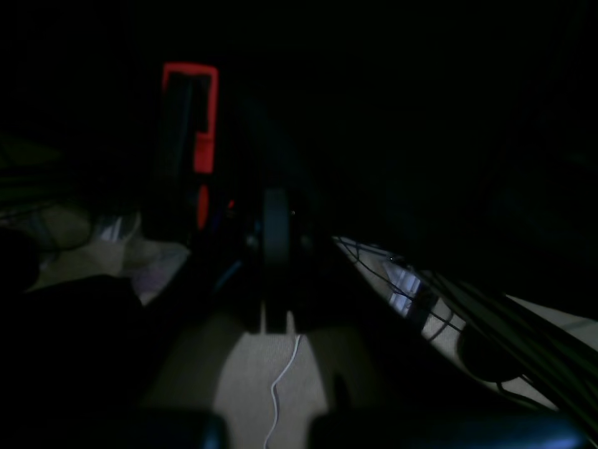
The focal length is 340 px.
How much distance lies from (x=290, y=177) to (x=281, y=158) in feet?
0.038

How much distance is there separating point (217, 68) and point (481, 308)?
21.60 inches

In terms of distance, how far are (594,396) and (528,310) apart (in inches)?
5.75

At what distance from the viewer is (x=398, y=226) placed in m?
0.193

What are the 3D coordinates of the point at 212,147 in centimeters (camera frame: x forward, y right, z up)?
(18.3, -4.8, 4.2)

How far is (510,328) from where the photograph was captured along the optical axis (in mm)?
497

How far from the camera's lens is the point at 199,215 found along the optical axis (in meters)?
0.162

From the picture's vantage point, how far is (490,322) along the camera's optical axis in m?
0.532

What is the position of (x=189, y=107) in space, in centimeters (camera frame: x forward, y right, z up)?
(15.6, -5.2, 5.5)

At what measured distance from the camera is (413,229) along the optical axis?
0.193m

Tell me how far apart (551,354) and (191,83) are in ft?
1.632

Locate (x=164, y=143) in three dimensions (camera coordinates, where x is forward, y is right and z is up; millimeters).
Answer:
(149, -61, 36)

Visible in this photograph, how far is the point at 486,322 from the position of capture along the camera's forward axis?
0.539 meters

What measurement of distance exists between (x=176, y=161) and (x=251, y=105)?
5.7cm

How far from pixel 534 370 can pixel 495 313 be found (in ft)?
0.329

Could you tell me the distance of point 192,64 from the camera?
0.173m

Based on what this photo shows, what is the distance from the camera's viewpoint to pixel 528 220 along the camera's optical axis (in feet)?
0.639

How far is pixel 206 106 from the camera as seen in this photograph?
175 millimetres
